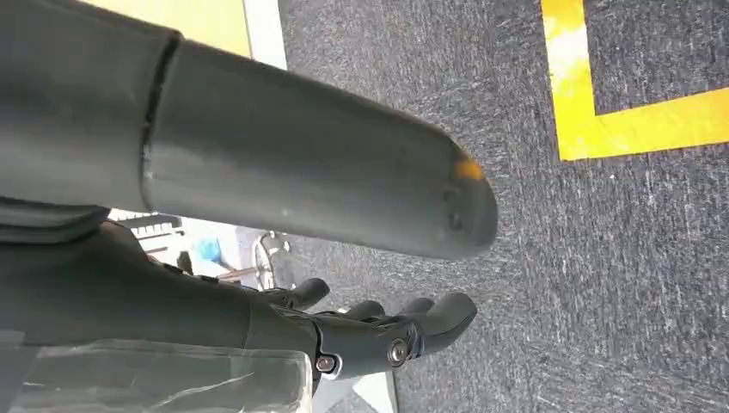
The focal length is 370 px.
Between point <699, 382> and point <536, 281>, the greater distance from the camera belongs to point <536, 281>.
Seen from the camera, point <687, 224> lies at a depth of 46.5 cm.
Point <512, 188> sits 66.4 cm from the camera.
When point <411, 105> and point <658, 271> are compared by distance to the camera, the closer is point <658, 271>.
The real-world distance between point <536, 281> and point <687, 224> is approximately 24.7 cm.
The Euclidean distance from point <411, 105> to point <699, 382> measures 67.1 cm.
